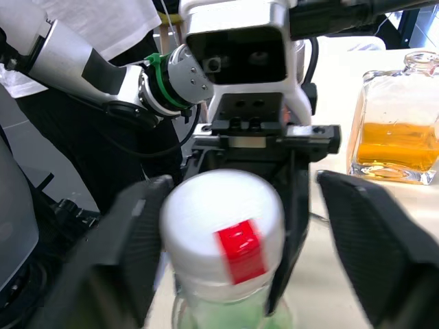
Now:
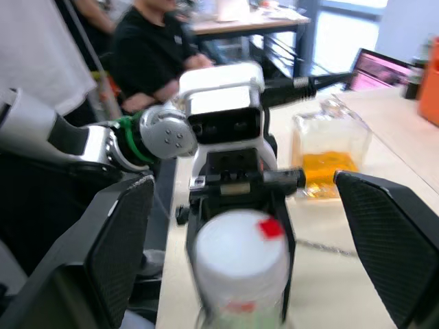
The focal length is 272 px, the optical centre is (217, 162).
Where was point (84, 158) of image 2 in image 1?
[119, 98]
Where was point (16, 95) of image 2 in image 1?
[50, 27]
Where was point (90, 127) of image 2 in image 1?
[128, 66]
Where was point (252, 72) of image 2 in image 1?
out of view
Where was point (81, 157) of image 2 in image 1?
[116, 96]
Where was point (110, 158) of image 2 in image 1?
[141, 99]
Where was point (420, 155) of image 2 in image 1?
out of view
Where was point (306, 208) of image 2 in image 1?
hidden
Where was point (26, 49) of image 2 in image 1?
out of view
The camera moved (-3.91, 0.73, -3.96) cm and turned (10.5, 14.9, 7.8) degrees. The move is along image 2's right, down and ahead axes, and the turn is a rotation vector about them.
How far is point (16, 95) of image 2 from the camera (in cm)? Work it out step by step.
Match in image 1: (50, 27)
Lens distortion: small
Corrected for the turn = (50, 27) rotated by (-10.5, -14.9, -7.8) degrees = (-68, 93)
Shift in x = -68 - 16 = -84 px
Pixels from centre = -68 - 217 = -285 px
Depth = (focal length · move right - pixels from centre · move ahead) / shift = (272 · (-3.91) - (-285) · (-3.96)) / (-84) = (-1063.52 - 1128.6) / (-84) = -2192.12 / (-84) = 26.1 cm
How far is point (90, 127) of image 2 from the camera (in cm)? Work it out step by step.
Match in image 1: (128, 66)
Lens distortion: small
Corrected for the turn = (128, 66) rotated by (-10.5, -14.9, -7.8) degrees = (36, 129)
Shift in x = 36 - 90 = -54 px
Pixels from centre = 36 - 217 = -181 px
Depth = (focal length · move right - pixels from centre · move ahead) / shift = (272 · (-3.91) - (-181) · (-3.96)) / (-54) = (-1063.52 - 716.76) / (-54) = -1780.28 / (-54) = 33.0 cm
